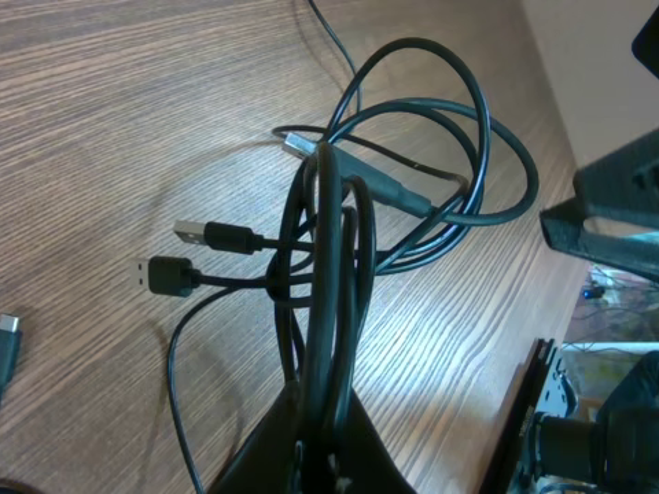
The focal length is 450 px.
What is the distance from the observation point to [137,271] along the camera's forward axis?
0.246 meters

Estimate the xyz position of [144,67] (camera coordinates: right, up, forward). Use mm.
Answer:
(-112, 108, 266)

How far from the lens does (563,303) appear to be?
0.685m

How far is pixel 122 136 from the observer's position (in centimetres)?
25.1

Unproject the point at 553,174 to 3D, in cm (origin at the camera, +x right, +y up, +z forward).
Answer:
(36.8, 11.8, 73.3)

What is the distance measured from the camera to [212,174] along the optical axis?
0.288 metres

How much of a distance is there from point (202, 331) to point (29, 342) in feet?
0.295

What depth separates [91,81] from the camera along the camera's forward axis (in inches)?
9.56

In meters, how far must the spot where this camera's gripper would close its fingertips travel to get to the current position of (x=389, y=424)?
0.305

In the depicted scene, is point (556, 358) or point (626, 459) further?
point (556, 358)

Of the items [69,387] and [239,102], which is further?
[239,102]

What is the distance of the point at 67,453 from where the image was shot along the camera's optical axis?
0.211m

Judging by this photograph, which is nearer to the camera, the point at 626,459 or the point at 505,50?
the point at 626,459

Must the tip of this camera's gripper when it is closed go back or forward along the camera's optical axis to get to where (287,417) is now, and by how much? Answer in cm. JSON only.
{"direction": "back", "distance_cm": 2.0}

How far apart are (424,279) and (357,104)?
0.177 meters

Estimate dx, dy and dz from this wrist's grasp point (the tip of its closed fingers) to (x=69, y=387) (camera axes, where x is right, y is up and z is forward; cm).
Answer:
(-12.5, -3.5, 12.0)

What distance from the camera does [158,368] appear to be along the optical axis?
0.809 ft

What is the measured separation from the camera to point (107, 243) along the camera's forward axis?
0.779 ft

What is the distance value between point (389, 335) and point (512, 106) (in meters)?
0.443

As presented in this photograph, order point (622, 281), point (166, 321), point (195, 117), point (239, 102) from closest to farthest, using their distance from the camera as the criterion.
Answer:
point (166, 321), point (195, 117), point (239, 102), point (622, 281)

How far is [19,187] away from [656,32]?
0.297m

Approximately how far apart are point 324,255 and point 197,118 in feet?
0.800

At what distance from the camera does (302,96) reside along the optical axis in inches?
14.01

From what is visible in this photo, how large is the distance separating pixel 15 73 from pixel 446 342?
403 mm

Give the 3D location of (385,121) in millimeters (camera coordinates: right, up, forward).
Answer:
(53, 120, 428)

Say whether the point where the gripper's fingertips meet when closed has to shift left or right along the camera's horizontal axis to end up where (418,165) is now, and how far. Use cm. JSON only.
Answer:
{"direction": "right", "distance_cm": 9.2}

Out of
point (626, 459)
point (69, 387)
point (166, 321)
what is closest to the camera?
point (69, 387)
